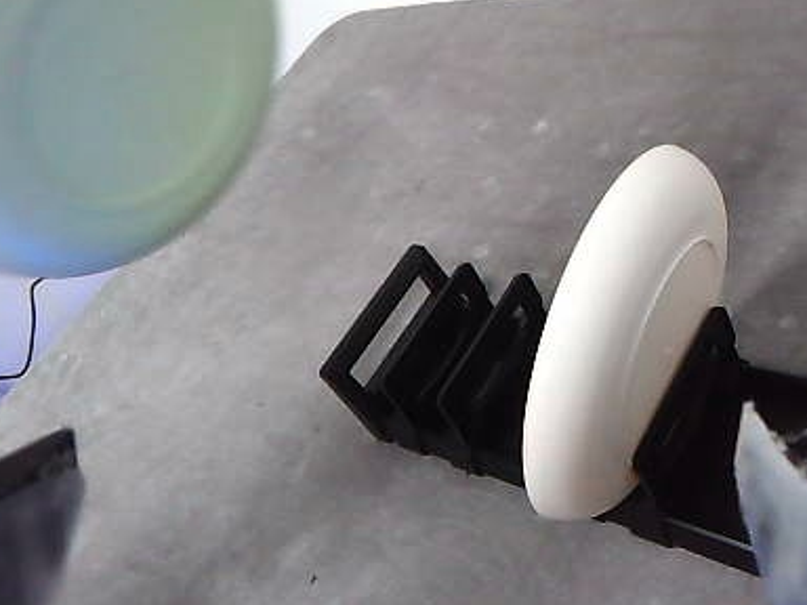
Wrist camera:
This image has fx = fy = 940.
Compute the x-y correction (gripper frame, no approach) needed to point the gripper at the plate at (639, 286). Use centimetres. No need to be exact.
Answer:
10 cm to the right and 8 cm down
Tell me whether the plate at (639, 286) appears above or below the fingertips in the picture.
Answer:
above
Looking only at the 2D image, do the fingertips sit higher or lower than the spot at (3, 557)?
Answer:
higher
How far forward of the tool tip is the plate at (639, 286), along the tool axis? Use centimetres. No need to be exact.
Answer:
26 cm
